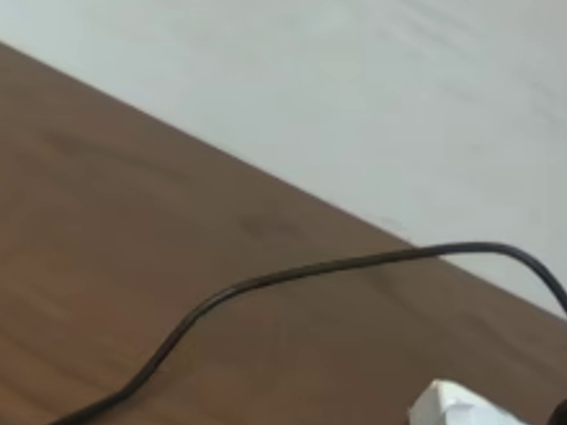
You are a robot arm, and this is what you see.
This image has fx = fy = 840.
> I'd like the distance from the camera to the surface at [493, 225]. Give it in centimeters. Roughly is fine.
64 centimeters.
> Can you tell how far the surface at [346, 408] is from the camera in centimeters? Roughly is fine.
43 centimeters.
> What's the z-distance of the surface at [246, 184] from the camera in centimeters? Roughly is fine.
60 centimeters.
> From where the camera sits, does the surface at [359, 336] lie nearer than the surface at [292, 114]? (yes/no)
Yes.
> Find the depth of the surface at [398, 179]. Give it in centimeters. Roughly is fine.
63 centimeters.
